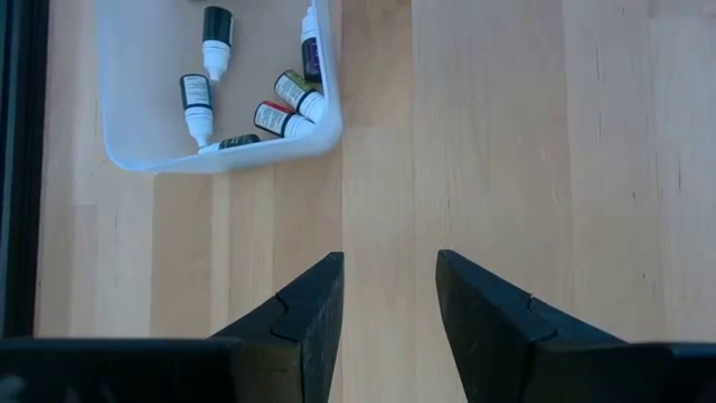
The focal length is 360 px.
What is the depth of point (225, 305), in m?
0.25
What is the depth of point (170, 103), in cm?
26.3
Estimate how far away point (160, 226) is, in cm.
26.2
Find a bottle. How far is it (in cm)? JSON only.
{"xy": [294, 90], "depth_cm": 23.0}
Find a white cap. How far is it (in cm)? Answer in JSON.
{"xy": [217, 50], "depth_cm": 24.5}
